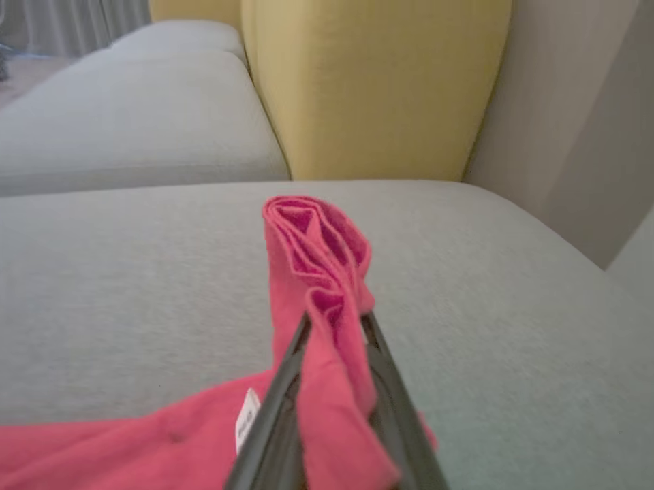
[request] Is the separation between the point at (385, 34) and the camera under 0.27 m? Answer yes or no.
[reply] no
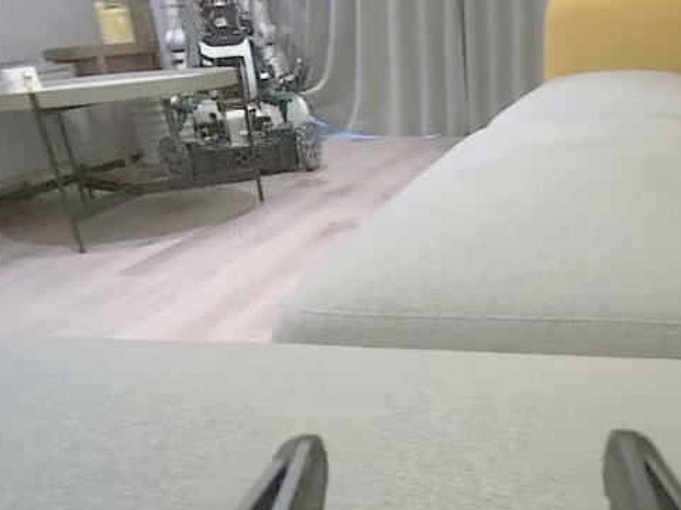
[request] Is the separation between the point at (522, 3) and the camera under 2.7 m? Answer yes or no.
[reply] no
